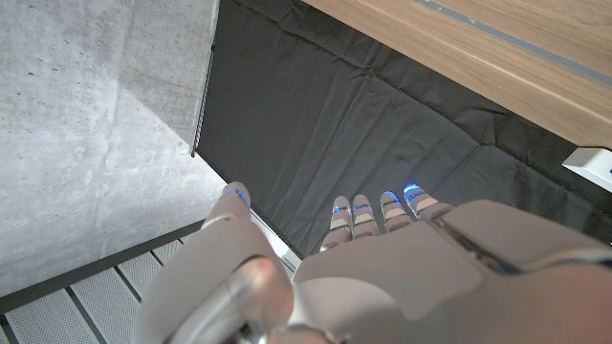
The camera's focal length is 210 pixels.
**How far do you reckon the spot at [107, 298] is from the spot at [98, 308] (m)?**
0.051 meters

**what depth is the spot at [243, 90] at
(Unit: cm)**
101.2 centimeters

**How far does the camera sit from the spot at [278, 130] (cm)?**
95.2 centimeters

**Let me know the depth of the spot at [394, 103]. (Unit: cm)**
70.2 centimeters

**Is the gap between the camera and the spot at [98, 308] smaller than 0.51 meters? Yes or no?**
no

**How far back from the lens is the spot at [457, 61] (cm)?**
45.1 centimeters

